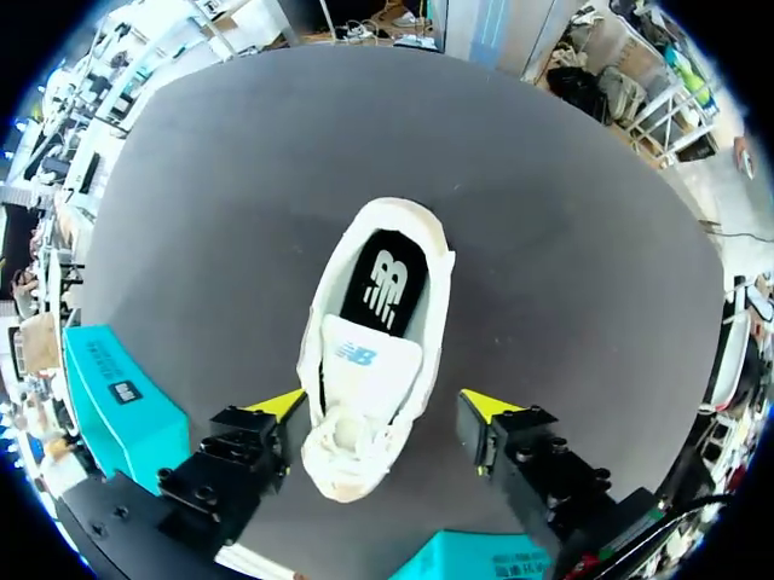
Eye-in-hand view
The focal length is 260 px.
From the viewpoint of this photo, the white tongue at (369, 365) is 153 millimetres away.
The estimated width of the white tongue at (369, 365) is 58 millimetres.
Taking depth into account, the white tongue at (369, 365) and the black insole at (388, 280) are 77 millimetres apart.
